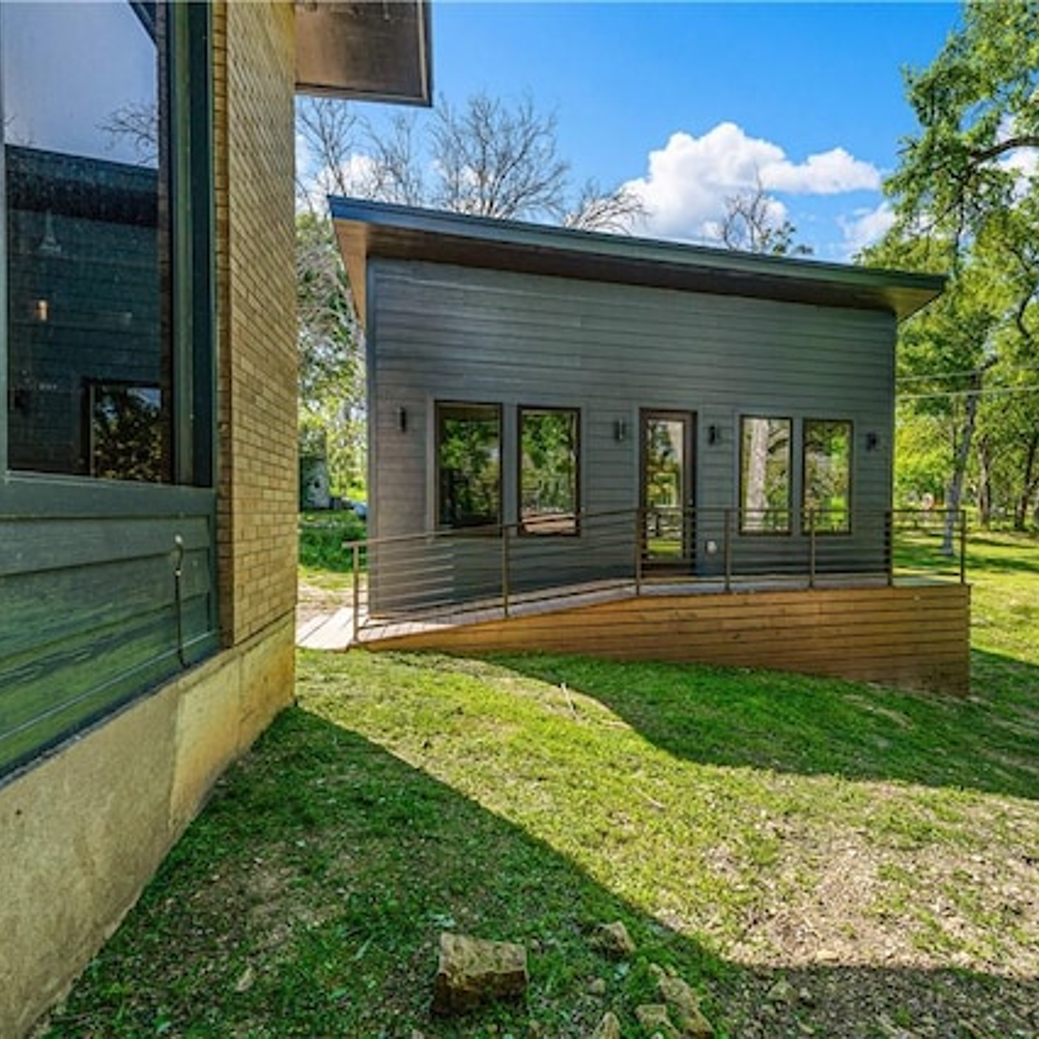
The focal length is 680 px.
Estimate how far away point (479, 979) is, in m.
2.139
